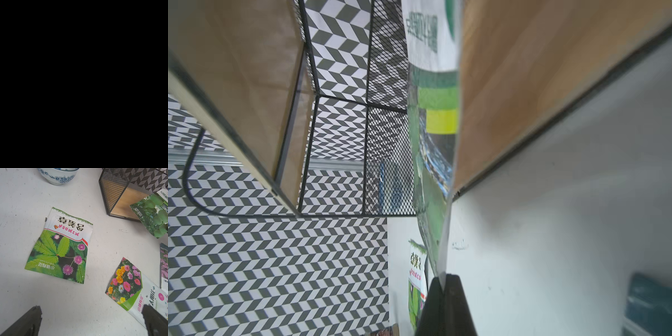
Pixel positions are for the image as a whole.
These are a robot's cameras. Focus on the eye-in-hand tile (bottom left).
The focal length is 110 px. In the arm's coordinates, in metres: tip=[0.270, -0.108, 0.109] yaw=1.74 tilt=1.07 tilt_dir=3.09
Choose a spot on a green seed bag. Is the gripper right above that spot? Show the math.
Green seed bag: pixel (155, 217)
Where the gripper would land: (62, 310)
Gap right in the picture: about 0.223 m
Gap up in the picture: about 0.209 m
Picture right, in the arm's axes = (cos(yaw), sin(yaw)) = (cos(1.74), sin(1.74)) = (-0.168, 0.986)
Picture up, in the arm's axes = (-sin(yaw), cos(yaw)) = (-0.986, -0.168)
Move = gap right * picture right + gap up * picture up = 0.223 * (-0.168, 0.986) + 0.209 * (-0.986, -0.168) = (-0.244, 0.185) m
New position = tip + move = (0.270, -0.108) + (-0.244, 0.185) = (0.026, 0.077) m
Length of the move = sqrt((-0.244)^2 + 0.185^2) = 0.306 m
Lined up (within 0.02 m)? 0.306 >= 0.02, so no
